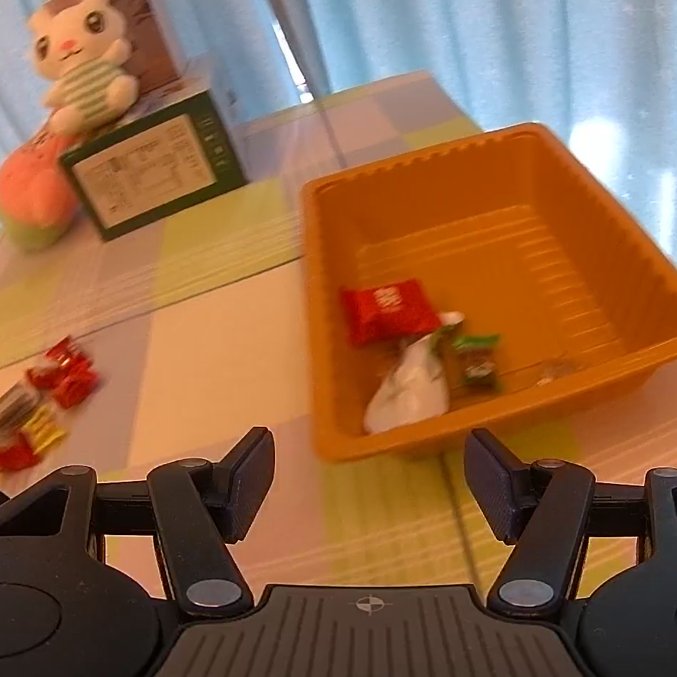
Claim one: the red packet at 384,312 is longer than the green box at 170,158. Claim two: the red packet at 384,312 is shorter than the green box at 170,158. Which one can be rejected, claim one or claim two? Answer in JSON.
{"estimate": "claim one"}
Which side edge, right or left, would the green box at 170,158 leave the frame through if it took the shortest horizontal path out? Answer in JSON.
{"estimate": "left"}
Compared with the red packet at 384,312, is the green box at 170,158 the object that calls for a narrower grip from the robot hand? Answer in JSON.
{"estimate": "no"}
